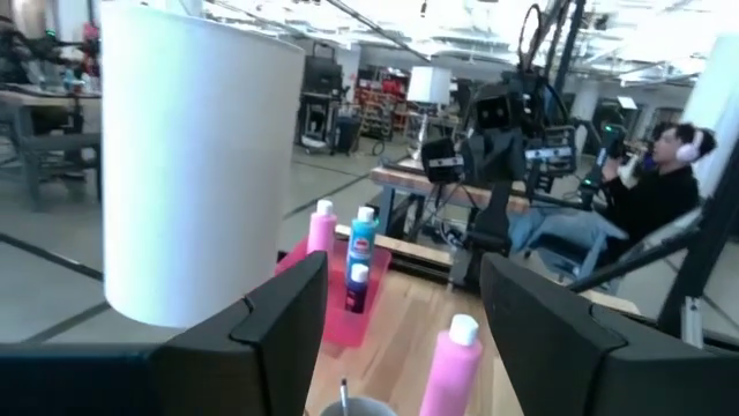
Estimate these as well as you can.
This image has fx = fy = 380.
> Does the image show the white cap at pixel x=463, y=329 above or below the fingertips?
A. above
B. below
B. below
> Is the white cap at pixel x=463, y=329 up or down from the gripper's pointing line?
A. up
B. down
B. down
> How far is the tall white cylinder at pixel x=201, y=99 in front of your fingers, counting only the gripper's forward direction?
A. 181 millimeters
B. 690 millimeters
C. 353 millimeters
A. 181 millimeters
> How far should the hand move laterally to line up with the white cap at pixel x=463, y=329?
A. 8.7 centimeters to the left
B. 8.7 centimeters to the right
B. 8.7 centimeters to the right
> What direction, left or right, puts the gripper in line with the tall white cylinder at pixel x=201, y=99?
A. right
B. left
B. left
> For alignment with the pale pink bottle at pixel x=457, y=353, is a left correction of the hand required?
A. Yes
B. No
B. No
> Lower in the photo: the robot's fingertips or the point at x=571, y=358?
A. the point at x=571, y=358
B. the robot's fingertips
A. the point at x=571, y=358
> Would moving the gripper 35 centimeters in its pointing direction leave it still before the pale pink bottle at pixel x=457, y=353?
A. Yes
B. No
B. No
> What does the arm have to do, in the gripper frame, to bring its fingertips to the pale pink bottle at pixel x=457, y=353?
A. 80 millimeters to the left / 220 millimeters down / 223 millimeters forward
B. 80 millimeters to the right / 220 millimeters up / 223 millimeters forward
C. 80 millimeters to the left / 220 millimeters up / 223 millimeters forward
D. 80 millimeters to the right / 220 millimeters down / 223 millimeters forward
D. 80 millimeters to the right / 220 millimeters down / 223 millimeters forward
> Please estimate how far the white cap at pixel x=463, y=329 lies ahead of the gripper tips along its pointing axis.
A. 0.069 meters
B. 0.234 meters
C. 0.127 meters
B. 0.234 meters
